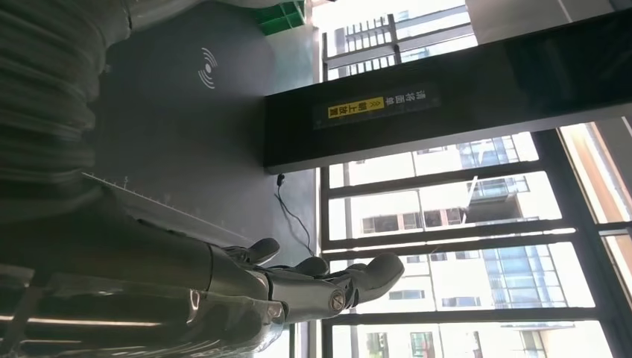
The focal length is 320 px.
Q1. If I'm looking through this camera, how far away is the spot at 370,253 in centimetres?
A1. 209 centimeters

